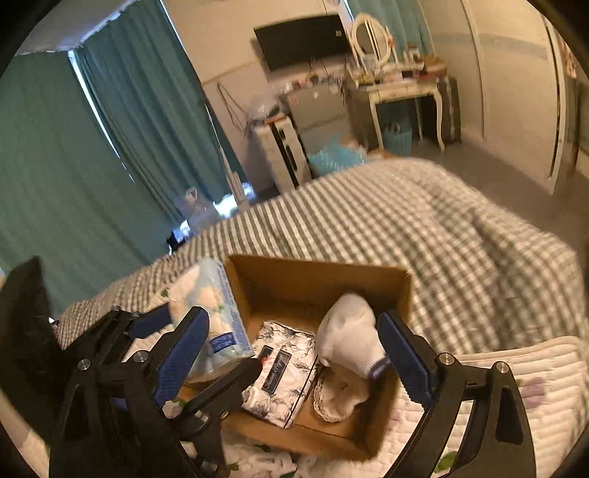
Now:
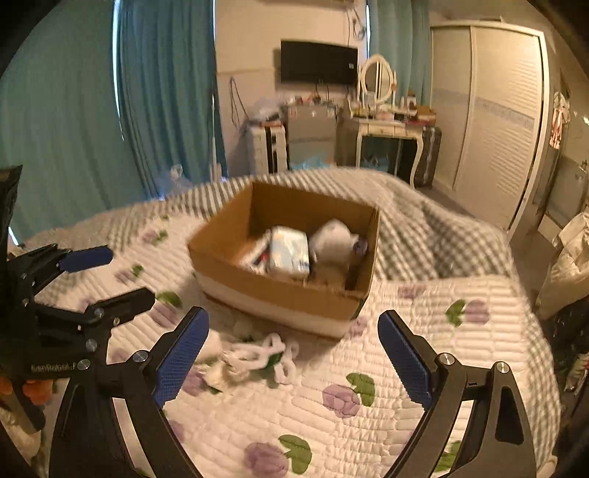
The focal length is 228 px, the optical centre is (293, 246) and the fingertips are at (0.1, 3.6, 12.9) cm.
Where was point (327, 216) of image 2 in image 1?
[339, 284]
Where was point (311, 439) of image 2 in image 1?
out of view
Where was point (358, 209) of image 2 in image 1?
[380, 272]
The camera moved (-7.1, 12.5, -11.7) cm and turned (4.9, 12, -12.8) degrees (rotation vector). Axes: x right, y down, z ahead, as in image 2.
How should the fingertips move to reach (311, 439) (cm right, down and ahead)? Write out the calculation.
Match in image 1: out of view, so can't triangulate
Depth by eye ~ 17.2 cm
Right of the camera ~ 1.8 cm
Down from the camera ~ 20.1 cm
Offset = (right, down, depth) - fingertips = (1.8, 20.1, 17.2) - (0.1, 3.6, 12.9) = (1.7, 16.5, 4.3) cm
Between the fingers? no
